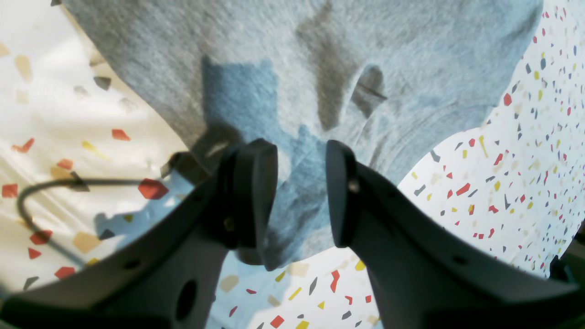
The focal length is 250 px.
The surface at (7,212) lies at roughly five inches from the camera.
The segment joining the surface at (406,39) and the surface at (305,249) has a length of seven inches.
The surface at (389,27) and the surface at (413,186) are five inches apart.
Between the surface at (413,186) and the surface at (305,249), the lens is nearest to the surface at (305,249).
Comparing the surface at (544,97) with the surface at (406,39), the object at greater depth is the surface at (544,97).
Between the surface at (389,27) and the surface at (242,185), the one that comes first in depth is the surface at (242,185).
